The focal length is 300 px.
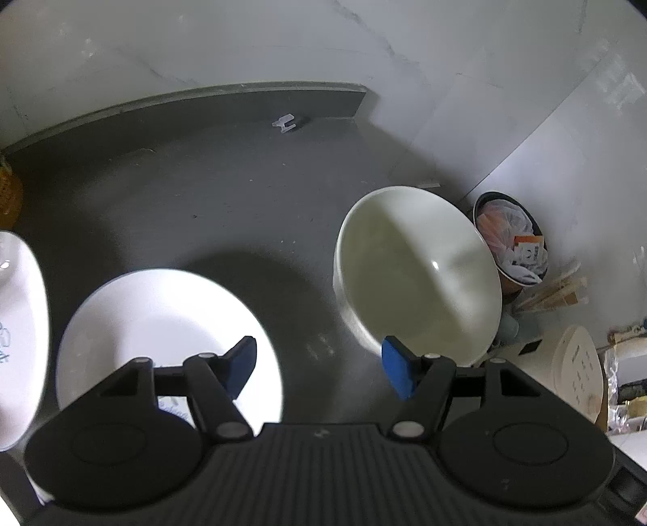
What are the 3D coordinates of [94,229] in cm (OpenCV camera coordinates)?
(-21.1, -3.8, 22.0)

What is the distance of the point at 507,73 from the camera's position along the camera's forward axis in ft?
1.156

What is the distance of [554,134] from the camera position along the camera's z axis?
509 mm

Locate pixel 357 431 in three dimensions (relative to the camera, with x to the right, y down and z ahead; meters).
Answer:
(0.008, 0.035, 0.058)

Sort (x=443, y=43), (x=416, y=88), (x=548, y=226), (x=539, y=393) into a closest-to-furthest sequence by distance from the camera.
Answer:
(x=539, y=393)
(x=443, y=43)
(x=416, y=88)
(x=548, y=226)

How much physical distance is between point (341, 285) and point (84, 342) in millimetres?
194

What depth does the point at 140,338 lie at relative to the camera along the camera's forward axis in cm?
19.5

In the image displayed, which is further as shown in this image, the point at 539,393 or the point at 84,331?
the point at 84,331

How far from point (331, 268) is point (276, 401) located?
0.426 feet

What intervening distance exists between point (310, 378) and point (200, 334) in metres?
0.092

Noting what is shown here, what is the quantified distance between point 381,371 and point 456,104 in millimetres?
446

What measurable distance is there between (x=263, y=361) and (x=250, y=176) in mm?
184

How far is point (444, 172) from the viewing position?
645 mm

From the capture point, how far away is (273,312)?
242mm

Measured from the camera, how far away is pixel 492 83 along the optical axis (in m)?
0.376

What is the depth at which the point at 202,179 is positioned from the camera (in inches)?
10.63

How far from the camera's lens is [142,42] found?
175 mm

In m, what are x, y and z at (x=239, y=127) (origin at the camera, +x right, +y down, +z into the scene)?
(-0.094, -0.164, 0.307)

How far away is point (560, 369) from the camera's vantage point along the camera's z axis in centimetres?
31.7

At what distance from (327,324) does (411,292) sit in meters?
0.092

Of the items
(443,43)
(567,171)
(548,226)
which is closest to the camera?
(443,43)

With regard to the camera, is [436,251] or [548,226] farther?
[548,226]

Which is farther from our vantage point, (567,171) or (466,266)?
(567,171)
